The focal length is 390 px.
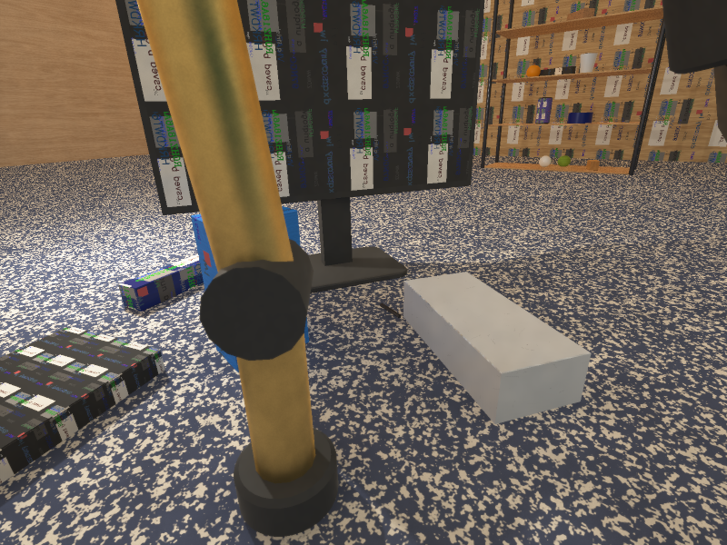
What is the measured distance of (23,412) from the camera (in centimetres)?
35.0

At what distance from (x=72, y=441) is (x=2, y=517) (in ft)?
0.24

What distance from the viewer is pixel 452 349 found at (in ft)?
1.39

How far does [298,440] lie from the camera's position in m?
0.26

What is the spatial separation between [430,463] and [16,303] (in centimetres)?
70.4

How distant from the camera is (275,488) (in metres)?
0.26

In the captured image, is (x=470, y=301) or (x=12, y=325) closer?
(x=470, y=301)

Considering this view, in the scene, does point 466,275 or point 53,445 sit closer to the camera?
point 53,445

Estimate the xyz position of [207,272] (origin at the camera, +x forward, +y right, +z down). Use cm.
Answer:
(43.2, -17.3, -0.1)

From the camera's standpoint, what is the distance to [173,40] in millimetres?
169

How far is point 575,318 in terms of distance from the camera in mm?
542

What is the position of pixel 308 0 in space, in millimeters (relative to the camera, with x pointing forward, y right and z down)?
(569, -81, -399)

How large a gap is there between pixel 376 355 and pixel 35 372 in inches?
14.34

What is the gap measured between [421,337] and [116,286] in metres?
0.55

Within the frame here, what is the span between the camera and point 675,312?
55.2 cm

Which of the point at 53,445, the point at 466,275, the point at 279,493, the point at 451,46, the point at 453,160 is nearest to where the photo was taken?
the point at 279,493

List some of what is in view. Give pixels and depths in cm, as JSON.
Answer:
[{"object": "monitor", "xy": [339, 110], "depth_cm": 63.7}, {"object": "box", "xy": [161, 284], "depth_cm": 61.9}]

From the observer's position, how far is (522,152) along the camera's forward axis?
2.61 m
